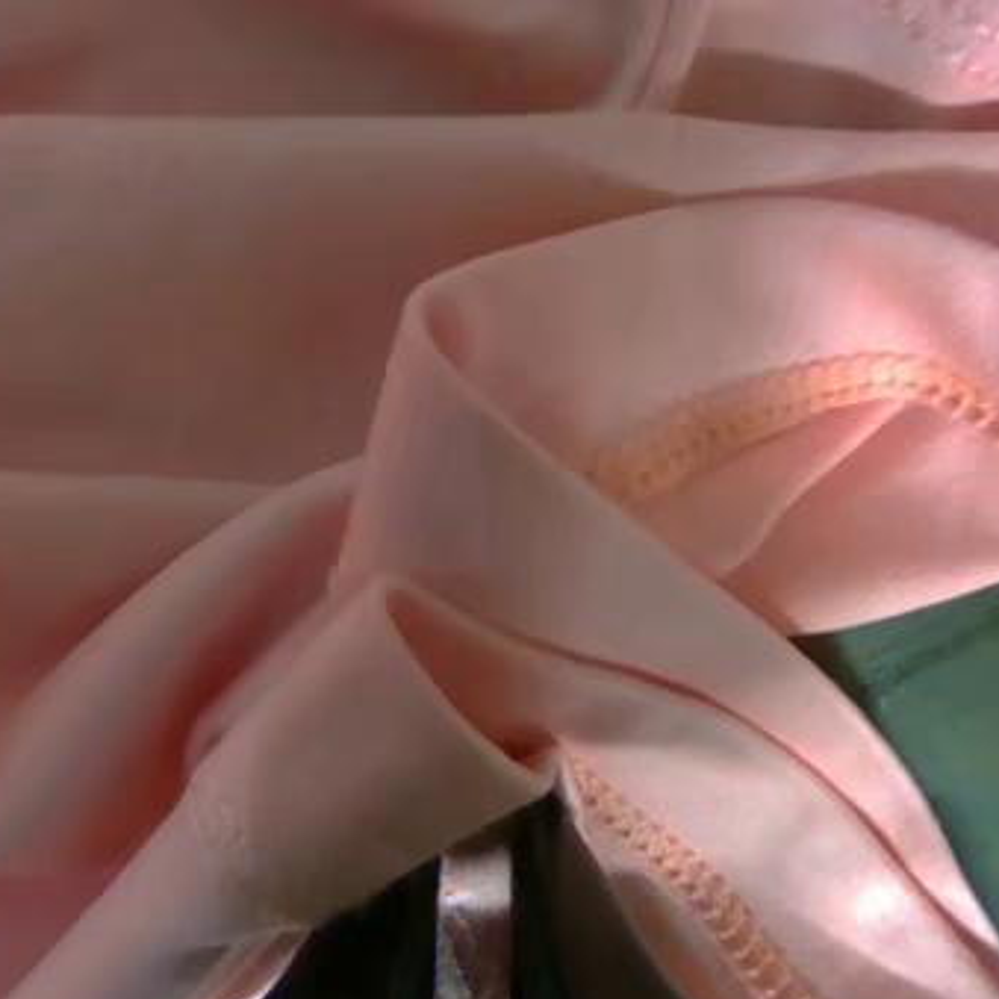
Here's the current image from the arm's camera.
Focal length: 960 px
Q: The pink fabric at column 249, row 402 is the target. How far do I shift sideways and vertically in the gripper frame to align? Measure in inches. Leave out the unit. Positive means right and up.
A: (-0.8, 1.8)
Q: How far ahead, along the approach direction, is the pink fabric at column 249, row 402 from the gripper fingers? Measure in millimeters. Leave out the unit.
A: 13
